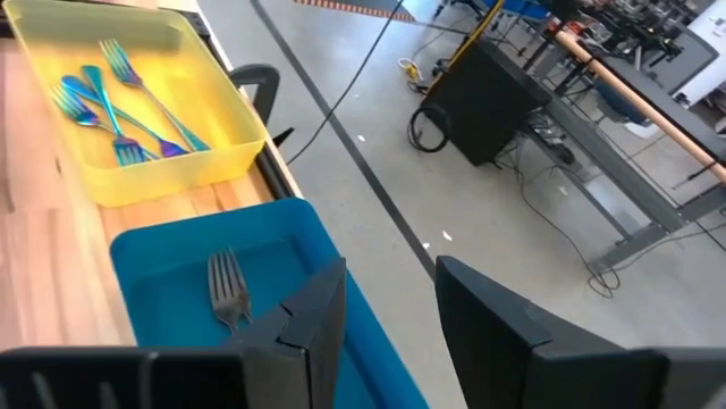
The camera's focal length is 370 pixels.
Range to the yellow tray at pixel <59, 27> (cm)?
43.7 centimetres.
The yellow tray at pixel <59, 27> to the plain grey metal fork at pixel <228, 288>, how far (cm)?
38.2 centimetres.
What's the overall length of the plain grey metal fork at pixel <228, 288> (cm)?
7.3 centimetres.
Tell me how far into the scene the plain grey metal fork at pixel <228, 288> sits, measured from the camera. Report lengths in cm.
36.0 centimetres.
